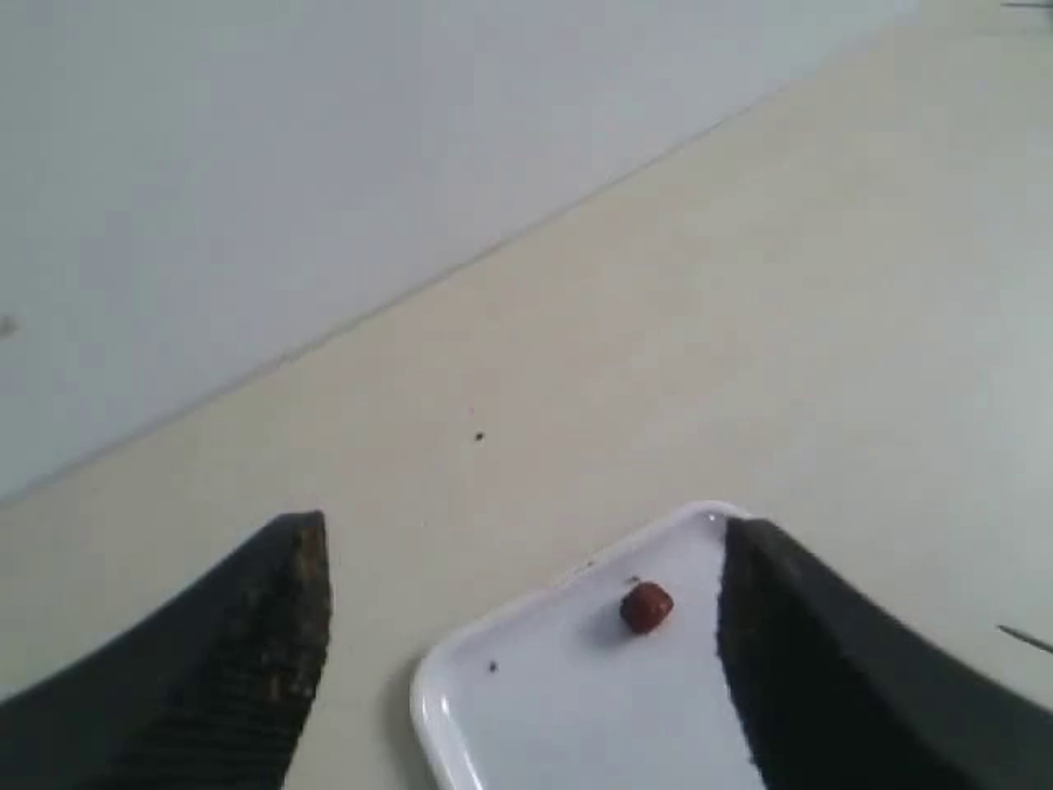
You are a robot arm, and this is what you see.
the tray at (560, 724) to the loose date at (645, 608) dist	0.065 m
